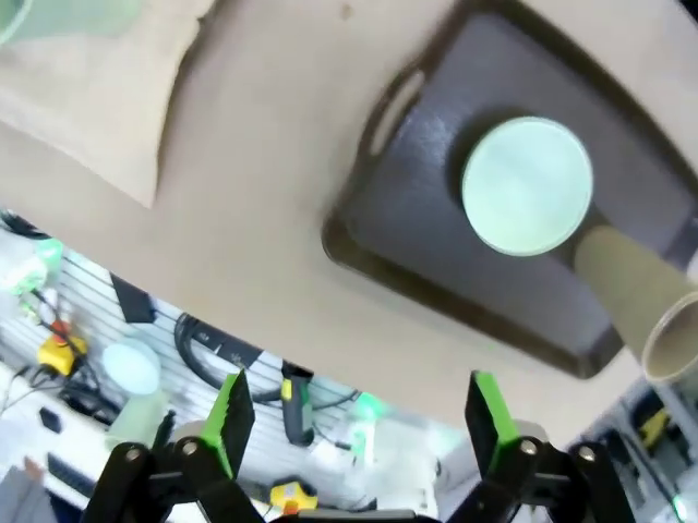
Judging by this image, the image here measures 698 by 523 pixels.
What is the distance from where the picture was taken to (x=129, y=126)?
0.30 metres

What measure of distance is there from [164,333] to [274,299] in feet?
1.07

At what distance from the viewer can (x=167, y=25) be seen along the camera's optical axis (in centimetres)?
26.2

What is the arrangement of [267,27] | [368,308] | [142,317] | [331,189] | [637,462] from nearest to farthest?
[267,27]
[331,189]
[368,308]
[142,317]
[637,462]

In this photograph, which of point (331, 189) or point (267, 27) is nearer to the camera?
point (267, 27)

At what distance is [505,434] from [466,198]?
0.23 m

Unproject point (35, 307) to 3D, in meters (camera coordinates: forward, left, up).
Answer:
(0.541, 0.568, -0.066)

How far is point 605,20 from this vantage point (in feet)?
0.85

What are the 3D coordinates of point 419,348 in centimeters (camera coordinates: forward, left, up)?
(44.0, -7.4, -8.8)

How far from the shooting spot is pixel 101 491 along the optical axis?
0.07 metres

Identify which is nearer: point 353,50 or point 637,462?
point 353,50

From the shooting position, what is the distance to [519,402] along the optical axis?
1.587ft

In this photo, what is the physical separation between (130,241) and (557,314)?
0.48 meters

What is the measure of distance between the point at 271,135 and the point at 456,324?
273mm

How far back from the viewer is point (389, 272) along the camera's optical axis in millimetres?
379

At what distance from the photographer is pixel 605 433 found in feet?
5.16

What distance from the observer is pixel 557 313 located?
0.41 metres

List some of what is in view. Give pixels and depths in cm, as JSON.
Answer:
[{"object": "small mint-green bowl", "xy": [528, 186], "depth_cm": 30.6}]
